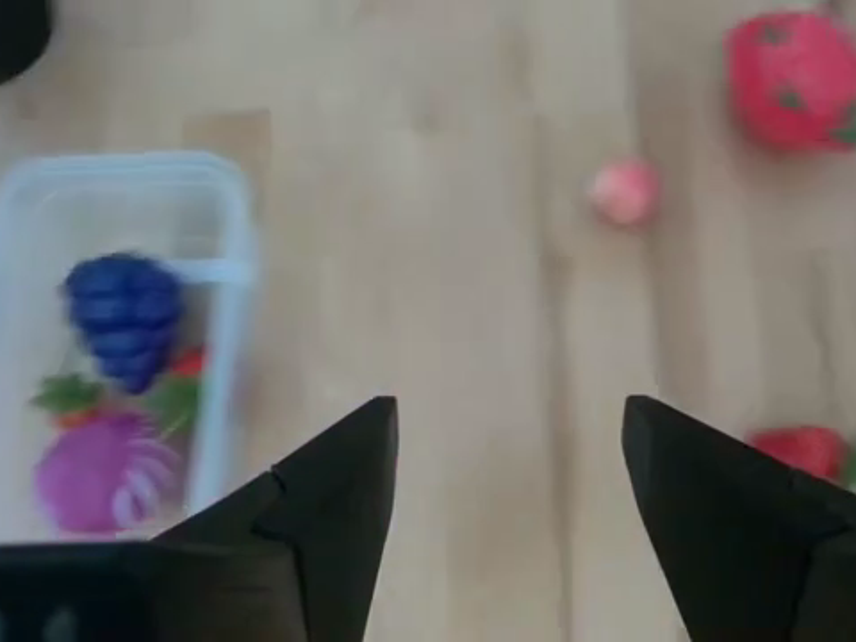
From where the picture was taken, the purple fruit at (107, 475) is about 22.8 cm away.
The horizontal and vertical correction to target the red toy strawberry at (798, 65) is 12.5 cm to the right and 7.6 cm up.
You point straight at the purple fruit at (107, 475) after moving 15.2 cm to the left and 7.8 cm down.
Only counting the approach direction, the red toy strawberry at (798, 65) is forward of the fingertip plane by 15.7 cm.
